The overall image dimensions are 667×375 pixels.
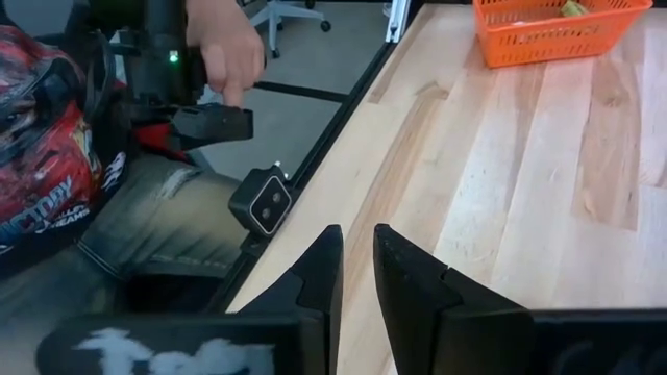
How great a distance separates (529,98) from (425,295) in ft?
1.21

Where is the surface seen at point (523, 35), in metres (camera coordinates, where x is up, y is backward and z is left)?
(0.159, -0.358, -0.202)

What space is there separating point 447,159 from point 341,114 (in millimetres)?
141

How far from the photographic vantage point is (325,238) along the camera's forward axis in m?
0.10

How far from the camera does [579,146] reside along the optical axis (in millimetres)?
310

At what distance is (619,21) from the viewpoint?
1.101 ft

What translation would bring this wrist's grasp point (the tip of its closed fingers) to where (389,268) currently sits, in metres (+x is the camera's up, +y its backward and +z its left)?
(-0.002, 0.024, -0.004)

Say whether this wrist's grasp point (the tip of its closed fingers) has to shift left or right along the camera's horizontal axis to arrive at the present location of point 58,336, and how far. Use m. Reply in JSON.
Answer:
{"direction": "left", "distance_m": 0.040}

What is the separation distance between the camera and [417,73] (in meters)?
0.42

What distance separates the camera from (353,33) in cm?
204.2

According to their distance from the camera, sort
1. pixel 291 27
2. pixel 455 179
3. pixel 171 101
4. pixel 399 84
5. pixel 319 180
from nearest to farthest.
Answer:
pixel 171 101 < pixel 455 179 < pixel 319 180 < pixel 399 84 < pixel 291 27

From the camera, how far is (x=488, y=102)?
368mm

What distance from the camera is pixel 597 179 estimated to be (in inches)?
11.29

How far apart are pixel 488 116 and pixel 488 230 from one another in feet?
0.45

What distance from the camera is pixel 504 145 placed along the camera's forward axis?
330 millimetres

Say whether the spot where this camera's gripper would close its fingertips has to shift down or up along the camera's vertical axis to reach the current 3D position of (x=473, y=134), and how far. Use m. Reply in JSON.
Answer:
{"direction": "up", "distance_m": 0.070}

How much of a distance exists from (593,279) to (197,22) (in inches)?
14.49

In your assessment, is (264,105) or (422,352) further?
(264,105)

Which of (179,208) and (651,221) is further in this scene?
(179,208)

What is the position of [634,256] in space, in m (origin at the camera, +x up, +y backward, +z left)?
(-0.052, -0.245, -0.219)

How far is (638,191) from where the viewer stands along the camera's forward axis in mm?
273

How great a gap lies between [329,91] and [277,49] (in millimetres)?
584

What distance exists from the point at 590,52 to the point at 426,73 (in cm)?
17.4

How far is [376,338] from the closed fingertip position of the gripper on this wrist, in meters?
0.17

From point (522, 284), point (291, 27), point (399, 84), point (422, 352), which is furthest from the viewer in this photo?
point (291, 27)

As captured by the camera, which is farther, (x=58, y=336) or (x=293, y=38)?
(x=293, y=38)

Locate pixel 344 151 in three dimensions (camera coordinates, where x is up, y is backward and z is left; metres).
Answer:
(0.037, -0.371, -0.012)
